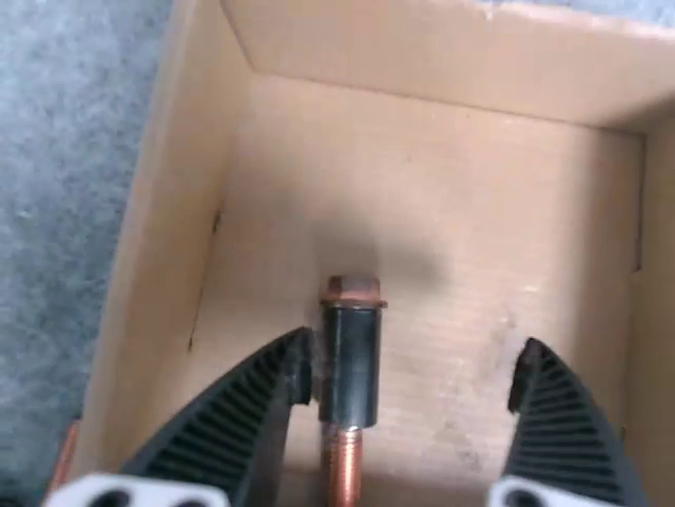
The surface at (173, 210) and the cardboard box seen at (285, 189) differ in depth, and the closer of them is the surface at (173, 210).
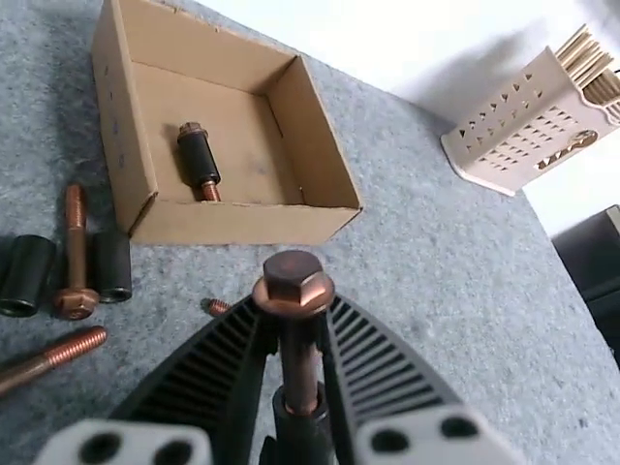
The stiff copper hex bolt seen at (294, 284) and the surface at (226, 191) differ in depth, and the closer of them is the stiff copper hex bolt seen at (294, 284).
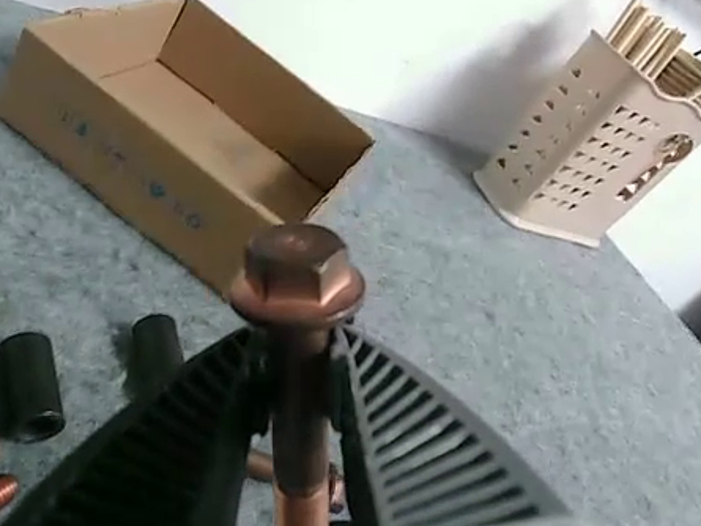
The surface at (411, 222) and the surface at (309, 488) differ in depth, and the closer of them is the surface at (309, 488).
